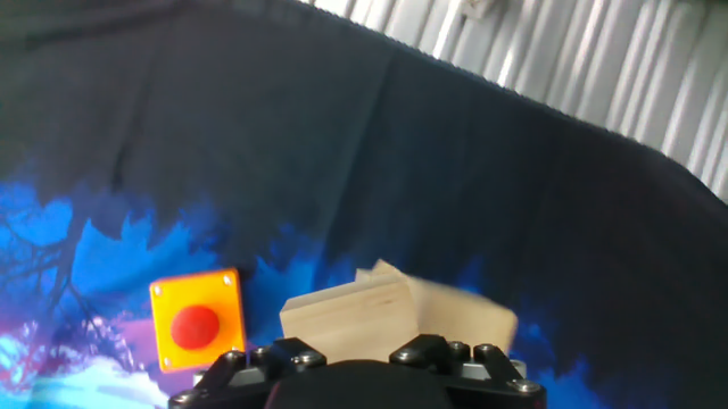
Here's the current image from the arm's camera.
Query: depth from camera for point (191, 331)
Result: 42.8 cm
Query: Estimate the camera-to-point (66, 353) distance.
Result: 49.1 cm
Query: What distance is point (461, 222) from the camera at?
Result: 56.0 cm
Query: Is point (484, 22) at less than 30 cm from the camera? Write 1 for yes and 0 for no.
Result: 0
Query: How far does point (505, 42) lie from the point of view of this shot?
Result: 57.2 cm
